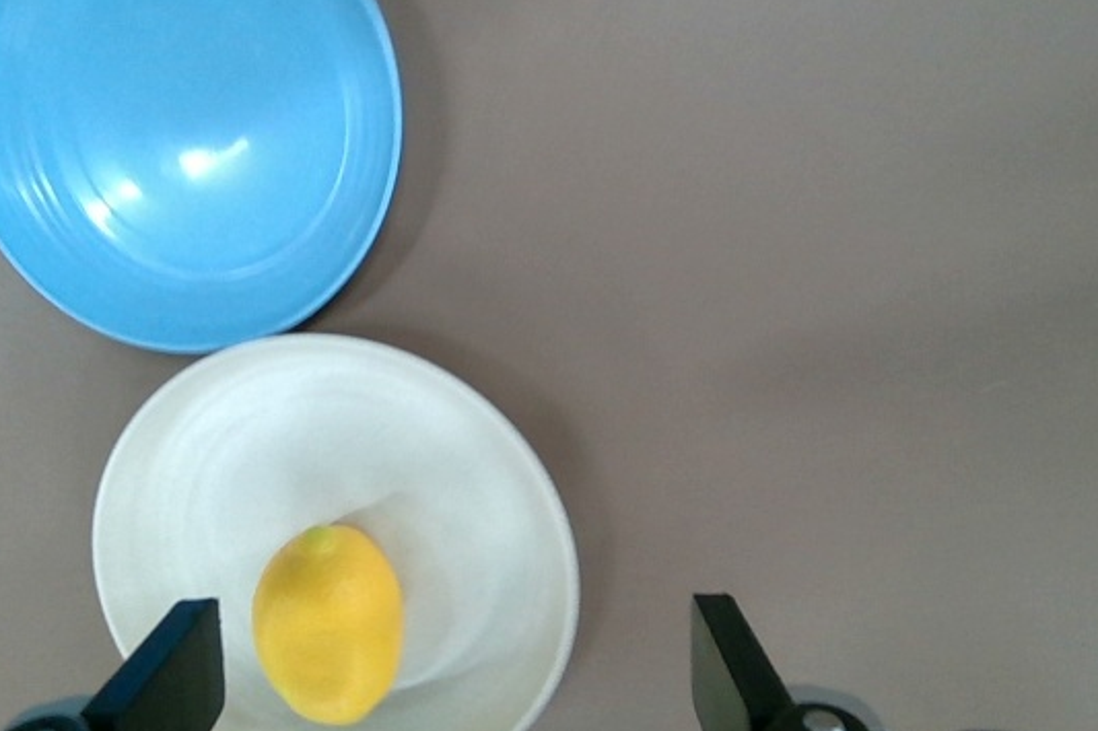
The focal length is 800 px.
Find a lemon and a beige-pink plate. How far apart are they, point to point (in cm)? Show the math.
Lemon: at (330, 627), depth ≈ 32.8 cm
Beige-pink plate: at (483, 501), depth ≈ 36.1 cm
Gap across the image ≈ 7.6 cm
Depth gap = 36.1 − 32.8 = 3.3 cm
Total distance = √(gap across the image² + depth gap²) = √(7.6² + 3.3²) = 8.3 cm
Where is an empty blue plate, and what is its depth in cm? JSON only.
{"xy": [176, 91], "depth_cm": 34.7}
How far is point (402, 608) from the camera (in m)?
0.378
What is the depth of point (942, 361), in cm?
34.4
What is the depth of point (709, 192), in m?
0.341
